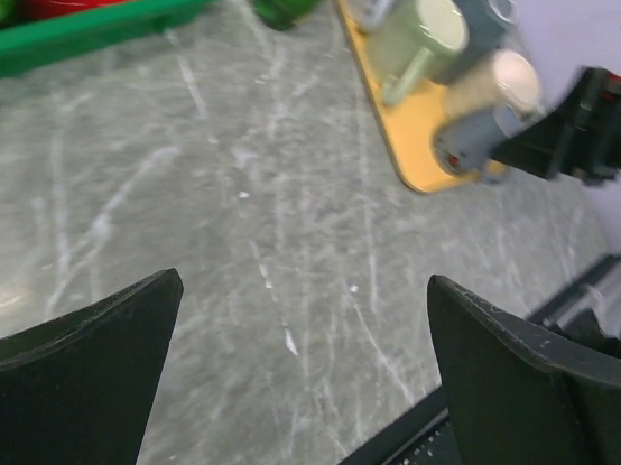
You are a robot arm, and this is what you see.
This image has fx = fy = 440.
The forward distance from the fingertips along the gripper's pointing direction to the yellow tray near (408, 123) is thirty-six centimetres.
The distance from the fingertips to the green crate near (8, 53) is twenty-six centimetres.
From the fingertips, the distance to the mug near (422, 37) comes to thirty-nine centimetres.
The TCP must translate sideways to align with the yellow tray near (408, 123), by eleven centimetres to the right.
